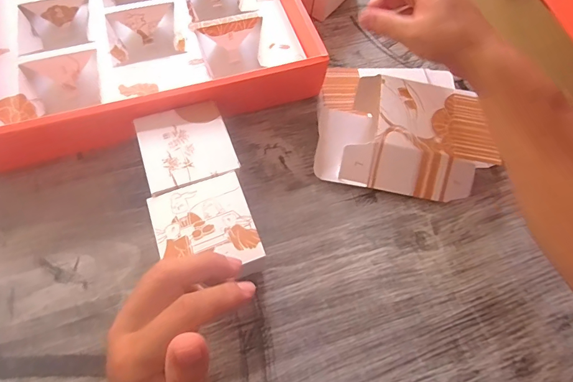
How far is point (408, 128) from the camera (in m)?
0.42
